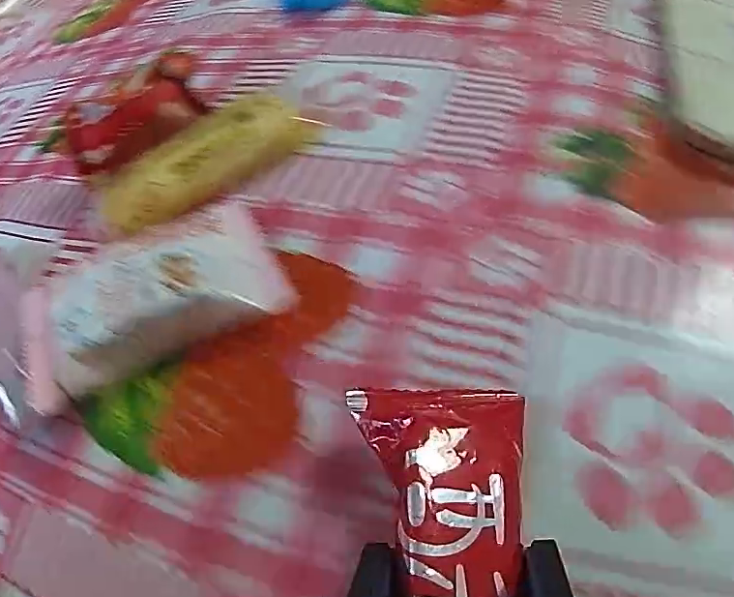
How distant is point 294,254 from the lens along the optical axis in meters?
0.184

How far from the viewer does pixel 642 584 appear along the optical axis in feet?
0.353

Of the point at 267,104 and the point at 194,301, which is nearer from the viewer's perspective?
the point at 194,301

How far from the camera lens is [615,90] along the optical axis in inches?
8.58

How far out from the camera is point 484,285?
164 millimetres

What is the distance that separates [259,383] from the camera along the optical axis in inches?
6.17

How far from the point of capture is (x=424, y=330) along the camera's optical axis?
158 mm

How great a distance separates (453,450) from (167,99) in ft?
0.599

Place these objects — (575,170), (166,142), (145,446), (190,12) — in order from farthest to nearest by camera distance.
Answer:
1. (190,12)
2. (166,142)
3. (575,170)
4. (145,446)

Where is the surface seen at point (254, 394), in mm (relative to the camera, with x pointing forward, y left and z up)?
(155, 30, -24)

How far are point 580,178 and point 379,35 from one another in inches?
5.37

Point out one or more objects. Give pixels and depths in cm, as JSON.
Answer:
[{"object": "long red snack packet", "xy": [455, 510], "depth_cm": 10.1}]

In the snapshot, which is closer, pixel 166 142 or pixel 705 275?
pixel 705 275

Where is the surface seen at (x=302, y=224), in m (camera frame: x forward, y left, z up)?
(0.192, 0.021, 0.024)

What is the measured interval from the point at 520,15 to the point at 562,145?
0.111m

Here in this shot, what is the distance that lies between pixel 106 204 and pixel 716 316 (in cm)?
20.2

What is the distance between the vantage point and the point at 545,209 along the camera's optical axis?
0.587ft

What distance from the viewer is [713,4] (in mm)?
249
